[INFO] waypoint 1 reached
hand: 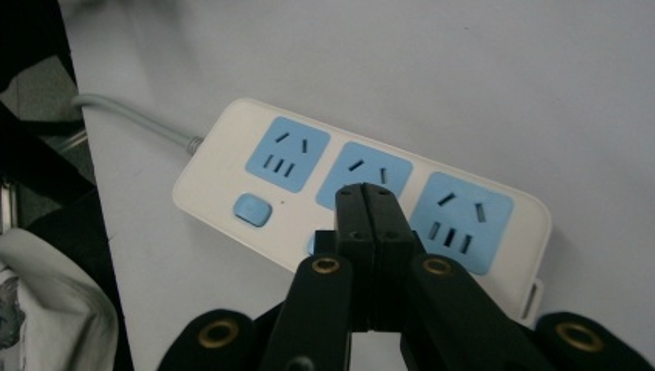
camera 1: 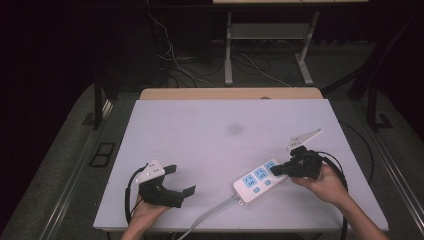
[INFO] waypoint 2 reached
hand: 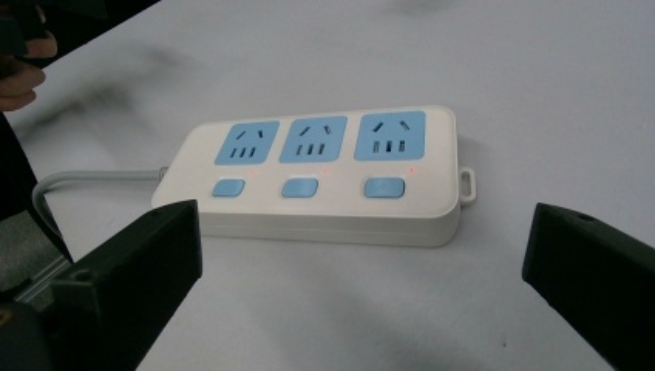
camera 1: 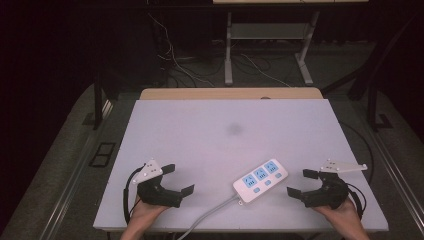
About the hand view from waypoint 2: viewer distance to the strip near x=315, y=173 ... 17 cm
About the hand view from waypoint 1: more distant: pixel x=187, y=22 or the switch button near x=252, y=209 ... pixel x=187, y=22
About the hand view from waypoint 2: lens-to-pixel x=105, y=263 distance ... 6 cm
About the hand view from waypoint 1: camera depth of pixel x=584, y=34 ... 18 cm
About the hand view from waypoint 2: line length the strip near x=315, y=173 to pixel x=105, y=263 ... 12 cm
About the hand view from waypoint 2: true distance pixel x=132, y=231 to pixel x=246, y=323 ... 11 cm
